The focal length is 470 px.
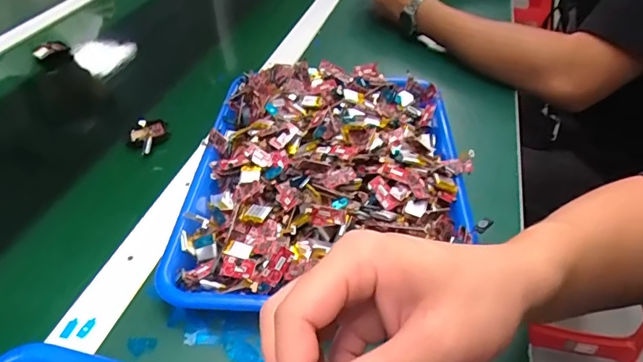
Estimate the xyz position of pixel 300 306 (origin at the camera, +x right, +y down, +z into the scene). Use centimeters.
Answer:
(-0.8, 5.2, 19.1)

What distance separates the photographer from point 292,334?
18.8cm

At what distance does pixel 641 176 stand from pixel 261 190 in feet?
1.00

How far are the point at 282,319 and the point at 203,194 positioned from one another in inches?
10.21

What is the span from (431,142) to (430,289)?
1.013 ft

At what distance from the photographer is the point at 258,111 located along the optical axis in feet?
1.56

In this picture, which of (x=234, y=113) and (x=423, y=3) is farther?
(x=423, y=3)

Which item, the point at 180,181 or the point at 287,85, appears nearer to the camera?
the point at 180,181

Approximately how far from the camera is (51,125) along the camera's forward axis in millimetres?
1253

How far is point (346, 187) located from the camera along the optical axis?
1.365 ft

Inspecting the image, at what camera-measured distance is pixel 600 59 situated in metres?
0.52

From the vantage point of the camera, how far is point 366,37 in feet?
2.59

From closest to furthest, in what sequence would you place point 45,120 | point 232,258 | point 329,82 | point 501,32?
point 232,258, point 329,82, point 501,32, point 45,120

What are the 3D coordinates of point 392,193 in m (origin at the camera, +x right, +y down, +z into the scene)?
(0.060, 0.011, 0.394)

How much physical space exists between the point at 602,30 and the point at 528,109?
0.632ft

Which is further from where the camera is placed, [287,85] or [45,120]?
[45,120]

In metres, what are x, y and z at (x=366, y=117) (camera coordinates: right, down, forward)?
(0.045, -0.063, 0.460)

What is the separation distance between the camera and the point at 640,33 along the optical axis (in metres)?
0.55

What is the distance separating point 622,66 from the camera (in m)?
0.52

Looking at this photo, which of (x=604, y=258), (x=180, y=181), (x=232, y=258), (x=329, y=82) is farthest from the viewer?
(x=329, y=82)

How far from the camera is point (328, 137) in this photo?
45.7 centimetres

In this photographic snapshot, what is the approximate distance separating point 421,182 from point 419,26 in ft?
1.18

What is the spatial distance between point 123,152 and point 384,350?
0.42 metres
